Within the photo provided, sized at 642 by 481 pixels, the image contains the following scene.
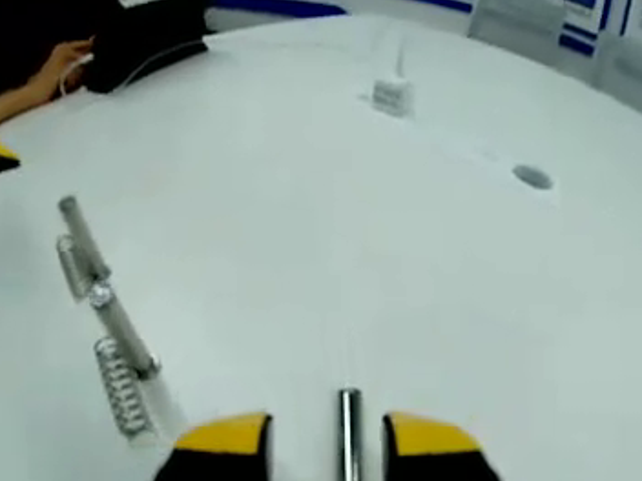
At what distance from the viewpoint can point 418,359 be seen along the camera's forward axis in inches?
7.07

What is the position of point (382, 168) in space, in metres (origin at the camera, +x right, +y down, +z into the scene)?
(0.050, -0.059, 0.310)

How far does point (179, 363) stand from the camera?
17.3 cm

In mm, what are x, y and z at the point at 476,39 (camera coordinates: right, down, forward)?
(729, -947, 1523)

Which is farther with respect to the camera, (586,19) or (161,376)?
(586,19)

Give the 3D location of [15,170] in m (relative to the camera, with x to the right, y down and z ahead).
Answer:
(-0.328, -0.074, 0.312)

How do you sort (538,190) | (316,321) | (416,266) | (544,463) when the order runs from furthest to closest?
(538,190), (416,266), (316,321), (544,463)

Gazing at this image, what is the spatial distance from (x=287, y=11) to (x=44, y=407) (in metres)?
3.33

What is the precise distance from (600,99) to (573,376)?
680 mm

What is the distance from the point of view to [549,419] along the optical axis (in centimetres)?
15.0

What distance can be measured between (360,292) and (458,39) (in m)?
0.83

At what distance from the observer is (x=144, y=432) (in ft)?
0.47

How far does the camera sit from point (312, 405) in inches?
6.35

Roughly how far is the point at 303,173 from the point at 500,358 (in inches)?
7.77

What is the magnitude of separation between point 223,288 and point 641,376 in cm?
25.7

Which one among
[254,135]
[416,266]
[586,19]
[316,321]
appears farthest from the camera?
[586,19]

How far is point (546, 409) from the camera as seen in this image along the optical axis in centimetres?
15.4

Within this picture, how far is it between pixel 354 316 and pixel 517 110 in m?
0.41

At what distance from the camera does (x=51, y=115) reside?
41.7cm

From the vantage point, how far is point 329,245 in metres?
0.24

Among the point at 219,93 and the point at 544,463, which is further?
the point at 219,93

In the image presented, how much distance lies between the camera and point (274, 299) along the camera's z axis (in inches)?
8.10

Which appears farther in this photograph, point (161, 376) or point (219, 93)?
point (219, 93)
